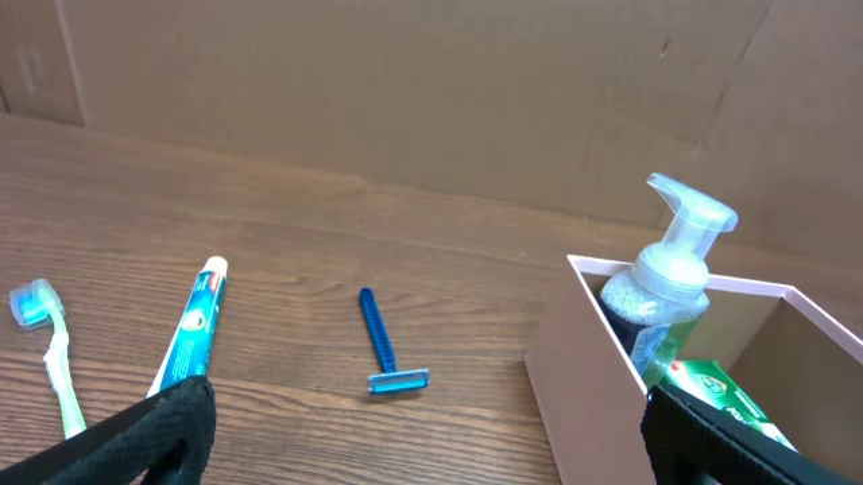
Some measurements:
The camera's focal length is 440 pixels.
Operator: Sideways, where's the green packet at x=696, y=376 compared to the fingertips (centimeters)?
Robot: 20.2 cm right.
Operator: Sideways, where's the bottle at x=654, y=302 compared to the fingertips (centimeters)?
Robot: 13.7 cm right.
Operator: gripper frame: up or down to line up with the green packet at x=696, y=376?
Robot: Down.
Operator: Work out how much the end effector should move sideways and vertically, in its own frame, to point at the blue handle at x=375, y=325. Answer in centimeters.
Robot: 4.6 cm left; 14.1 cm down.
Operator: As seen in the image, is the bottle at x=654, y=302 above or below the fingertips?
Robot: Above.
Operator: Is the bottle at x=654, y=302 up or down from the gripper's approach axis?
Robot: Down.
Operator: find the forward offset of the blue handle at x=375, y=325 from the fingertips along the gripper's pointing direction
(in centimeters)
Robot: 21.6 cm.
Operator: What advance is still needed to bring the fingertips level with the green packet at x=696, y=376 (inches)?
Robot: 7.3 in.
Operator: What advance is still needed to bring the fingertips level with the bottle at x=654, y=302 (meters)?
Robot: 0.155 m.
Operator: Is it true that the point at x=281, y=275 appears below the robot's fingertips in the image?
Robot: No.
